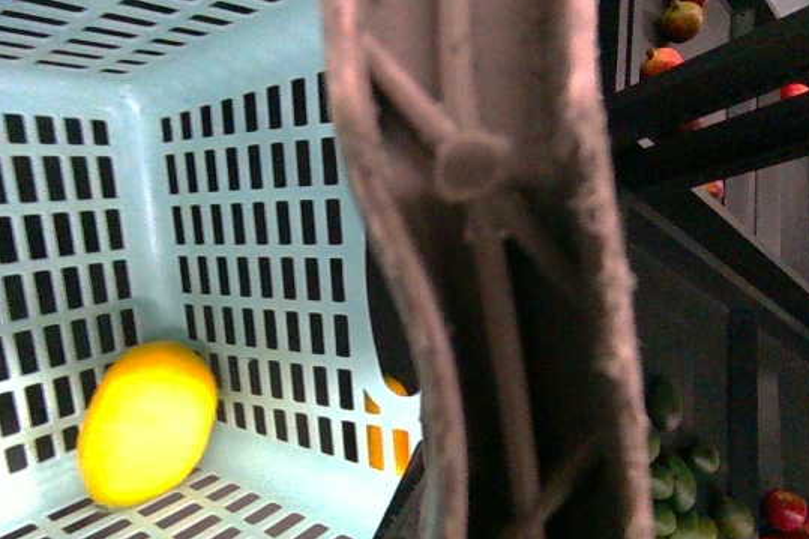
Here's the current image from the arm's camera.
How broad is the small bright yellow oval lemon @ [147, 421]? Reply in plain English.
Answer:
Around 6.1 cm across.
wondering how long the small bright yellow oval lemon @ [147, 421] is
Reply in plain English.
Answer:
I'd say 8.5 cm.
